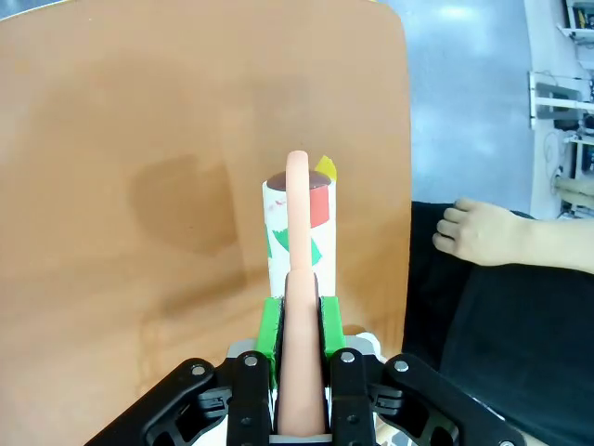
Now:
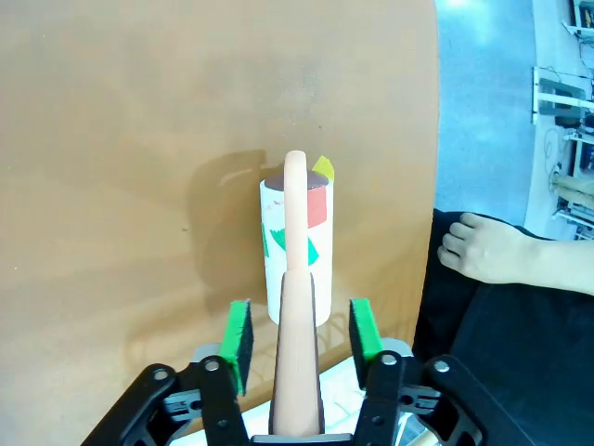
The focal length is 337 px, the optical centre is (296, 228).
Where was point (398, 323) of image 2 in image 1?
[386, 315]
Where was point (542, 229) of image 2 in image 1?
hidden
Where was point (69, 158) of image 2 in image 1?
[97, 169]
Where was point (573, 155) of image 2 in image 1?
[574, 158]
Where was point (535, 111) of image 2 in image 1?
[533, 116]
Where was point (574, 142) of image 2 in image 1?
[575, 144]
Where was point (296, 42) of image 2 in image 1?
[277, 71]
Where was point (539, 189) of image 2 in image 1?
[541, 192]
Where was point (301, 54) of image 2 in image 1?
[281, 81]
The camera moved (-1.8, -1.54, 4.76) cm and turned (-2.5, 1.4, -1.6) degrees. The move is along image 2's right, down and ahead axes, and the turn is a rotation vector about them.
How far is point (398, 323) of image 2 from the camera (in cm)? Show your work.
Match in image 1: (386, 315)
Lens distortion: too large to triangulate
Depth: about 37.9 cm
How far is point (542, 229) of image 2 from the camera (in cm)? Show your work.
Match in image 1: hidden, so can't triangulate
Depth: about 268.6 cm
